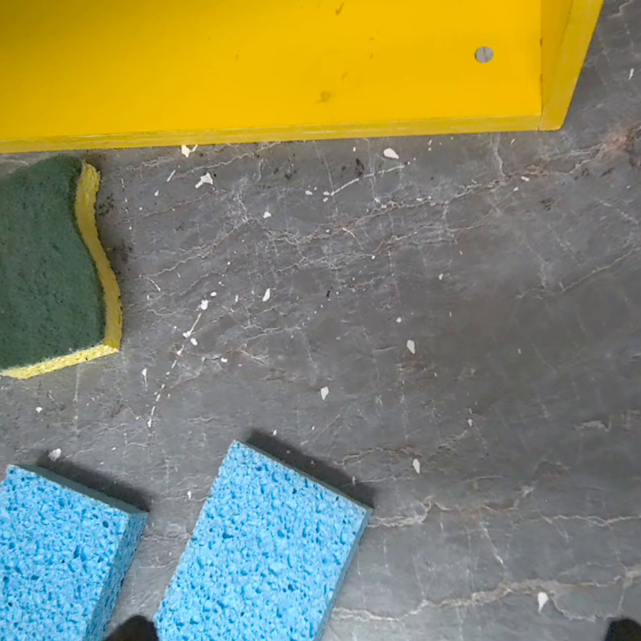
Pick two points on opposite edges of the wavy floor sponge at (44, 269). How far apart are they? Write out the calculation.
True size ~ 11.2 cm
Endpoints: (31, 165), (57, 368)
Size in the image = sqrt((57 - 31)**2 + (368 - 165)**2) = 205 px
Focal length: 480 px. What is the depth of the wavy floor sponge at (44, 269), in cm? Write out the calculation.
Distance = focal length * true size / size in the image = 480 * 11.2 / 205 = 26.2 cm
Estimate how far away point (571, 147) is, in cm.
25.5
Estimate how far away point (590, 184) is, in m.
0.249
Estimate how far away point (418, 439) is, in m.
0.239
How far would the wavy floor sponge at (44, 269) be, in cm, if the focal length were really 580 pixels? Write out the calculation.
Distance = focal length * true size / size in the image = 580 * 11.2 / 205 = 31.7 cm
